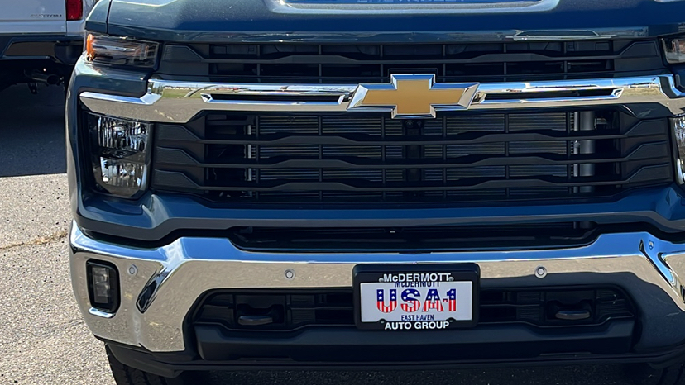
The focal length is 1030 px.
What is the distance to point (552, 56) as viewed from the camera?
2723 mm

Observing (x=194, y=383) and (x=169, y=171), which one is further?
(x=194, y=383)

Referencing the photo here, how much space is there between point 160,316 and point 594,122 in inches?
50.9

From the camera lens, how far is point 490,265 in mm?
2688

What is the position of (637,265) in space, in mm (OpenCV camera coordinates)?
(780, 195, 2682)

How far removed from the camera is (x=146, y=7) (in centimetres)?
298

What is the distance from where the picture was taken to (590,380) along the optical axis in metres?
3.64

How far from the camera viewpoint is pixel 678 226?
2.74 meters

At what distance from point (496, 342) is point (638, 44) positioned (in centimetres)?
90

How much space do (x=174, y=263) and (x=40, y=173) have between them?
199 inches

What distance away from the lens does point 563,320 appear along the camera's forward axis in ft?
9.06

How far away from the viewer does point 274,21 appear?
2775 mm

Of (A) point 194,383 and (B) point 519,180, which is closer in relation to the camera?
(B) point 519,180

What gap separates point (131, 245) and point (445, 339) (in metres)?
0.89

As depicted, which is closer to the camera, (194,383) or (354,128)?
(354,128)

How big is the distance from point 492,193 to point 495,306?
1.02 ft

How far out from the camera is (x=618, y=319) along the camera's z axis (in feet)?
9.09

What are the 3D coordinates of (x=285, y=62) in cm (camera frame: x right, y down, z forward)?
(-15, -35, 276)

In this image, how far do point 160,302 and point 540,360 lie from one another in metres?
1.03

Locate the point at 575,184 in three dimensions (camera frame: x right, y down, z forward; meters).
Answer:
(0.64, -0.02, 2.78)

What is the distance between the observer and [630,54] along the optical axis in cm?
276
